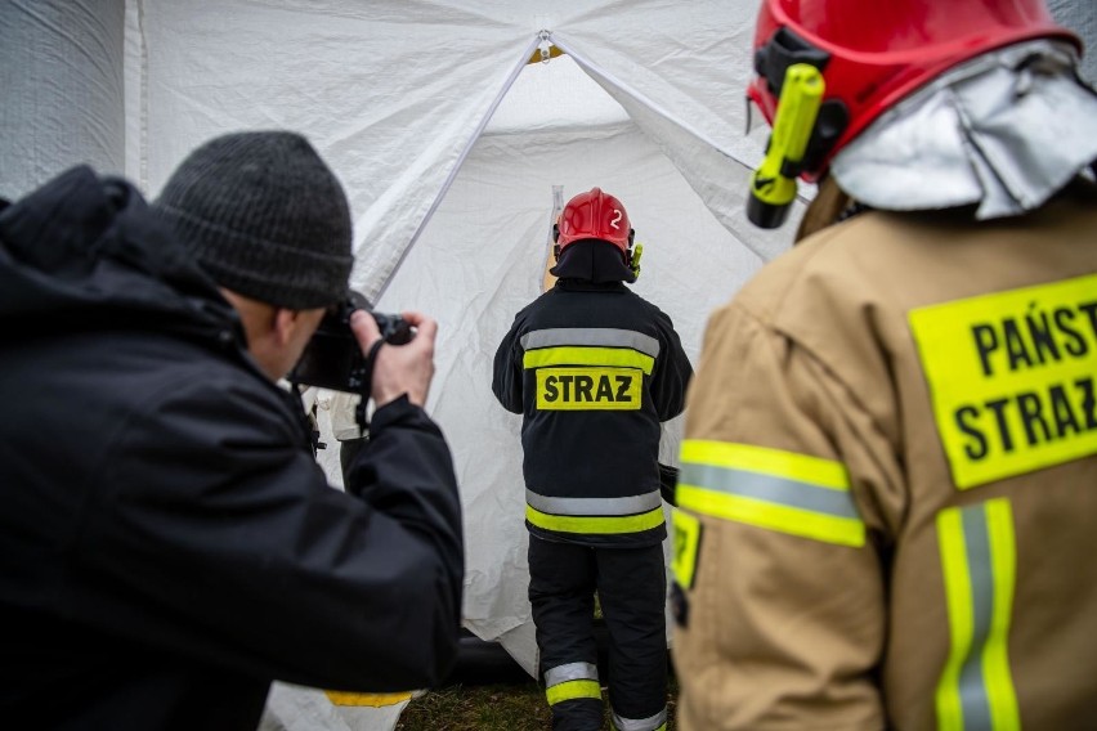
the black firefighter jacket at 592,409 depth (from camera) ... 246 centimeters
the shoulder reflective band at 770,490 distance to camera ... 91 centimeters
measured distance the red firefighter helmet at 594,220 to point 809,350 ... 168 centimeters
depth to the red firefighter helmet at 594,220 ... 254 centimeters
